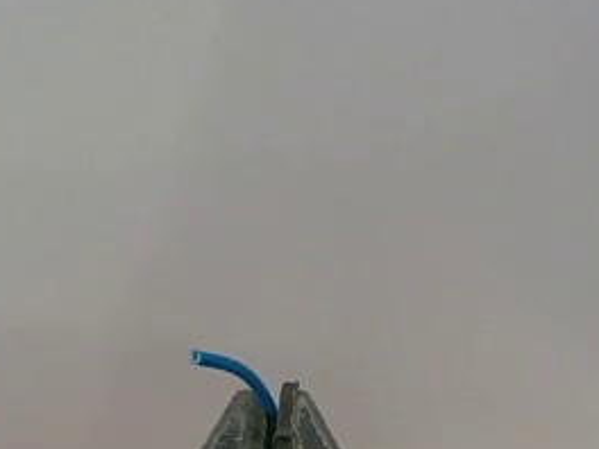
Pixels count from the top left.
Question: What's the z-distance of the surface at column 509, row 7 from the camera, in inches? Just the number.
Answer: 24.7

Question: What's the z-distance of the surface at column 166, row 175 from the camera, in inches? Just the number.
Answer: 26.6

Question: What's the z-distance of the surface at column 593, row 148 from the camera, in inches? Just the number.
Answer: 26.9

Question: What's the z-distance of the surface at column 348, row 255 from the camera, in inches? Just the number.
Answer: 28.3

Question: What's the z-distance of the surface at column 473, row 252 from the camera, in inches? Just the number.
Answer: 28.4

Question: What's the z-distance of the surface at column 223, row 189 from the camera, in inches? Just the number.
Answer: 27.0

